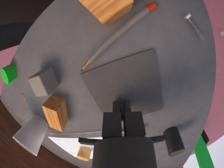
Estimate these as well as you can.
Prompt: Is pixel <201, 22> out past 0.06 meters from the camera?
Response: yes

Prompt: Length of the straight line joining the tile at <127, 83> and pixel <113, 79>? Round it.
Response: ~0.02 meters

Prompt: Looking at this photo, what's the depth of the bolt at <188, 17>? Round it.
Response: 0.07 meters from the camera.

